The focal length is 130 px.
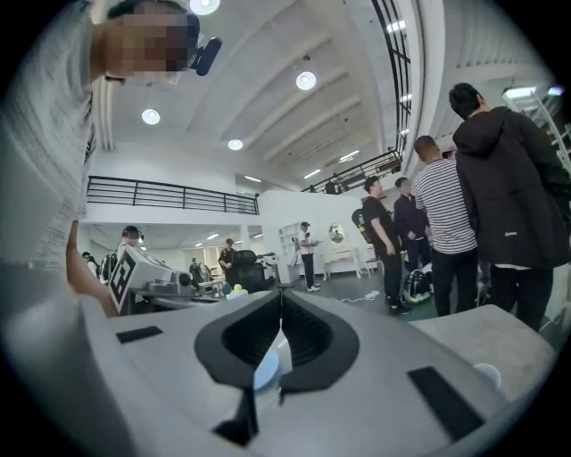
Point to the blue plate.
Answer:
(265, 368)

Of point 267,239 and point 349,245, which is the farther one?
point 267,239

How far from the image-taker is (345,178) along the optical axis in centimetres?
511.8

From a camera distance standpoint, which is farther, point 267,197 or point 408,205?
point 267,197

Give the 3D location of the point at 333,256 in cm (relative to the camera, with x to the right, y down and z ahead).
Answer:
(131.6, 86.8, 343.1)

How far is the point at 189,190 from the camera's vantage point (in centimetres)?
373.7

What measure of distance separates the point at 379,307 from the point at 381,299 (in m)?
0.238

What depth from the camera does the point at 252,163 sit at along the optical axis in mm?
6137

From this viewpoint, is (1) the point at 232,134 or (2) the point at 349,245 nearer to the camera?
(2) the point at 349,245

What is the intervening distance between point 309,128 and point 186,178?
16.868 feet

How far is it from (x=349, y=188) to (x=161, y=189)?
21.071ft

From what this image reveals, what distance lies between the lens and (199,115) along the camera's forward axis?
3408 millimetres

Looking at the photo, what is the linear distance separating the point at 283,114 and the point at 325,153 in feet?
11.059

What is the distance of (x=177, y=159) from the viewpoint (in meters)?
3.536

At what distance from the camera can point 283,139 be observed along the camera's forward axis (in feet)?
18.303

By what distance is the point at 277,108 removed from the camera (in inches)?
158.79

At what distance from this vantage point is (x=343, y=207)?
360.7 centimetres

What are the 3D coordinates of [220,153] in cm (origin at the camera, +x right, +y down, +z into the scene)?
(-264.7, -298.0, 493.2)
